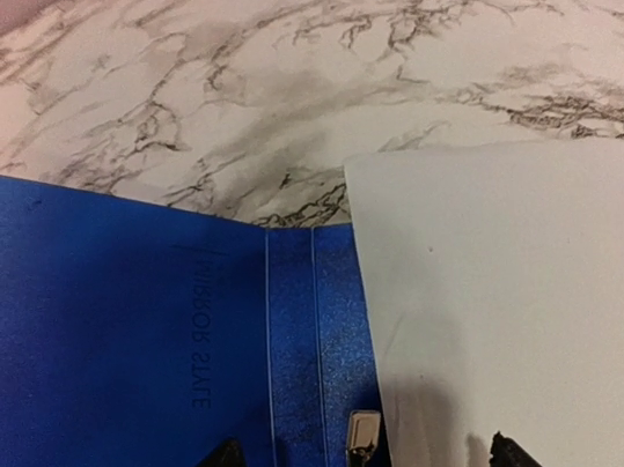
The gripper lines up with the small white paper slip at (551, 282) by moving to the right.
The glossy deep-blue plastic folder at (166, 333), compared to the small white paper slip at (551, 282), appears on the left side in the image.
